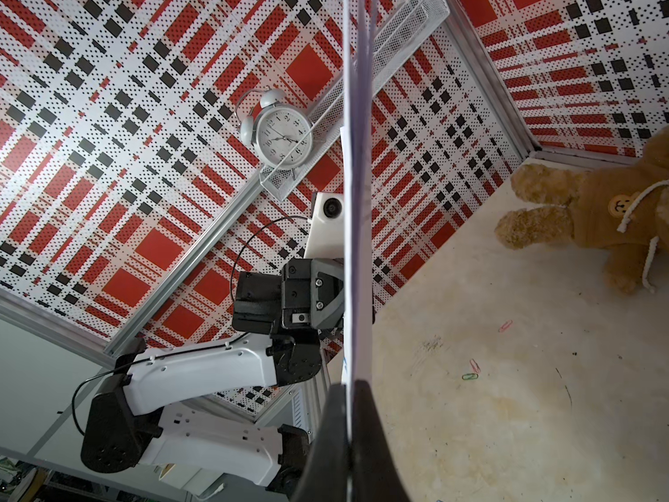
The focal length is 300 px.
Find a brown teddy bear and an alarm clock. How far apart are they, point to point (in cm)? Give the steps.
Brown teddy bear: at (626, 211), depth ≈ 40.4 cm
Alarm clock: at (279, 131), depth ≈ 55.5 cm
Offset across the image ≈ 52.5 cm
Depth offset = 55.5 - 40.4 = 15.1 cm
Straight-line distance = √(offset across the image² + depth offset²) = √(52.5² + 15.1²) = 54.6 cm
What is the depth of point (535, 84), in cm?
60.9
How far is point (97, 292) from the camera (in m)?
0.653
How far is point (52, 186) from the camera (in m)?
0.565
